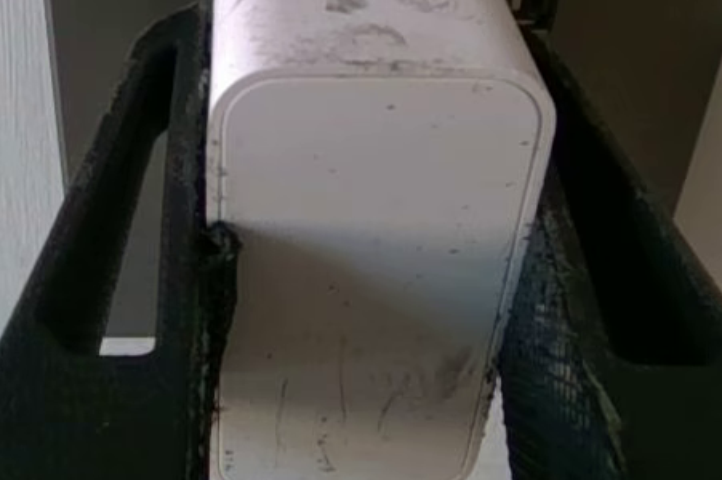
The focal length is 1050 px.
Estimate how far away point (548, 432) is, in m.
0.088
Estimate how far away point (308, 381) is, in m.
0.111
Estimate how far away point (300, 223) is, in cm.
9.9
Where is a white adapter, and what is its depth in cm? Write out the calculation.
Position in the image: (381, 111)
Edge pixels: (206, 179), (541, 185)
Size in the image = sqrt((541 - 206)^2 + (185 - 179)^2) = 335 px
Real size: about 3.1 cm
Distance = focal length * real size / size in the image = 1050 * 3.1 / 335 = 9.7 cm
